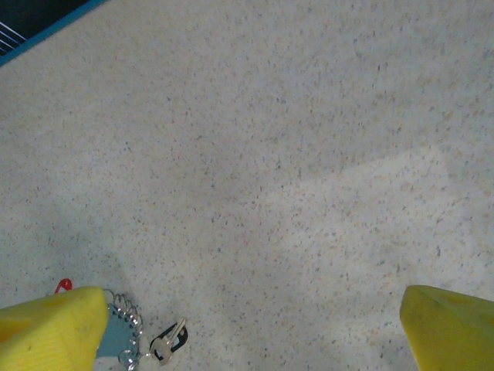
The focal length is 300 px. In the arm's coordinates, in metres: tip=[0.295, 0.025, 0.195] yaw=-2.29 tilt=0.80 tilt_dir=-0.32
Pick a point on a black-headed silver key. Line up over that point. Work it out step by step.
Black-headed silver key: pixel (166, 340)
Going straight down, the gripper lands at: (332, 280)
Offset right in the image ~ -0.169 m
Offset up in the image ~ -0.060 m
Image right, in the arm's axes = (cos(yaw), sin(yaw)) = (cos(-2.29), sin(-2.29)) = (-0.659, -0.752)
Image up, in the arm's axes = (-sin(yaw), cos(yaw)) = (0.752, -0.659)
Move = offset right * image right + offset up * image up = -0.169 * (-0.659, -0.752) + (-0.060) * (0.752, -0.659) = (0.066, 0.167) m
Target = tip + move = (0.295, 0.025) + (0.066, 0.167) = (0.361, 0.192) m
Length of the move = sqrt(0.066**2 + 0.167**2) = 0.180 m
Lined up before the move (within 0.02 m)? 0.180 >= 0.02, so no
